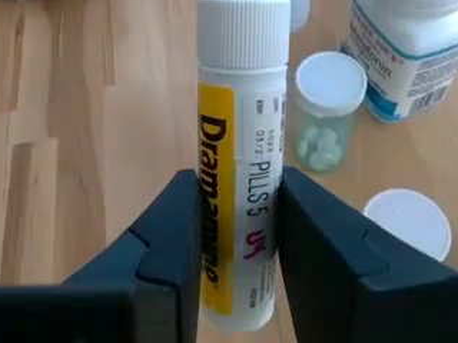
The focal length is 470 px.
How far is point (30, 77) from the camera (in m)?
0.475
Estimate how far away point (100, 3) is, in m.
0.521
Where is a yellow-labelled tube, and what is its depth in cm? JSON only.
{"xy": [239, 195], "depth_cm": 9.4}
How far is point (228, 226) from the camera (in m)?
0.096
